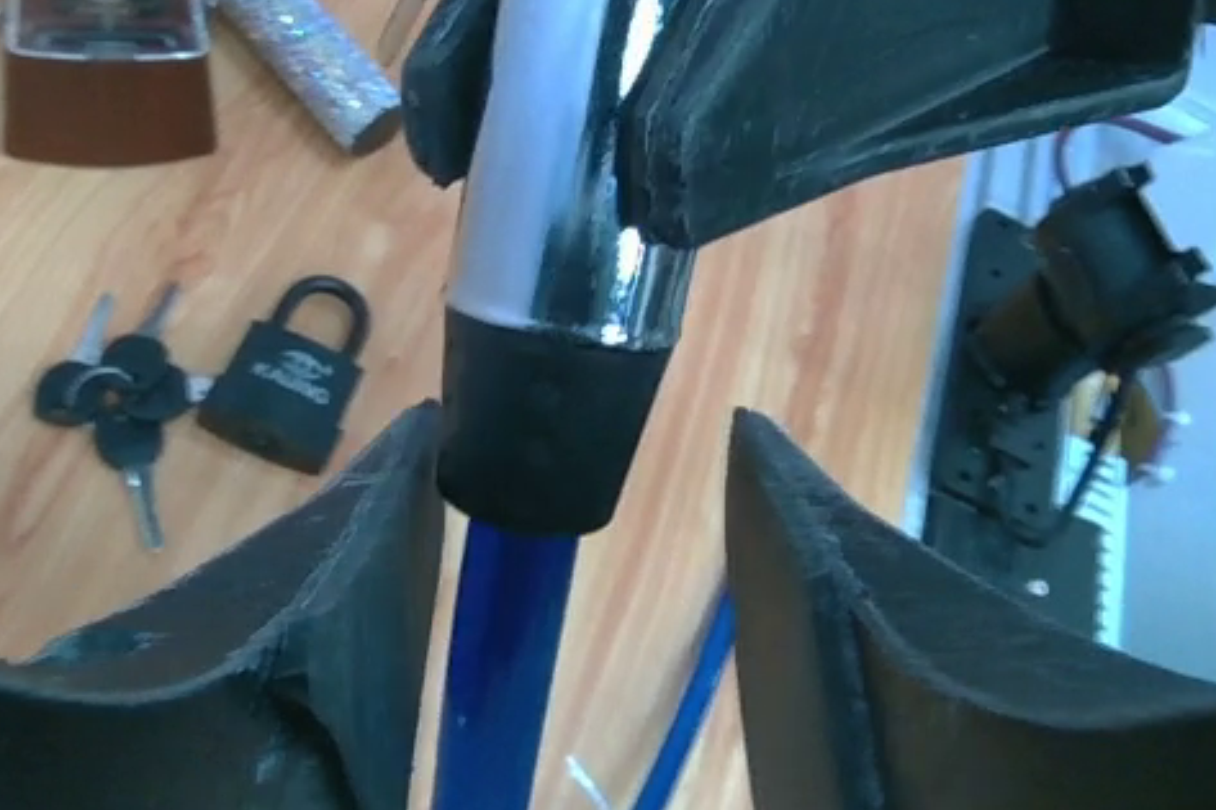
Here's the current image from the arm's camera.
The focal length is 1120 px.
Measured point to point, the key seen at x=57, y=399 and the padlock seen at x=284, y=389 are 8.9 centimeters apart.
The distance between the lens and the key seen at x=57, y=399 is 44.5 centimeters.
Side to side, the width of the padlock seen at x=284, y=389 is about 4.9 centimeters.
